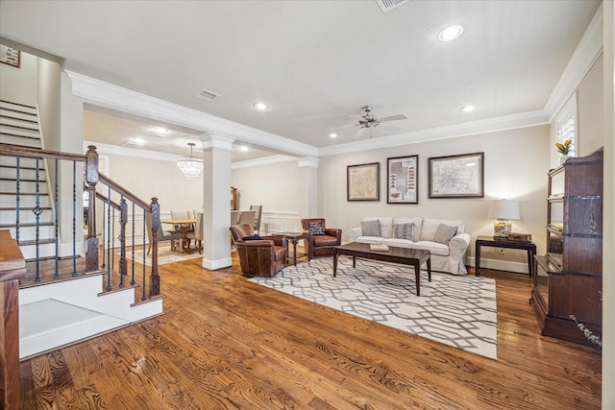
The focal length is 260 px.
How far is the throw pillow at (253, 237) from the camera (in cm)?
441.4
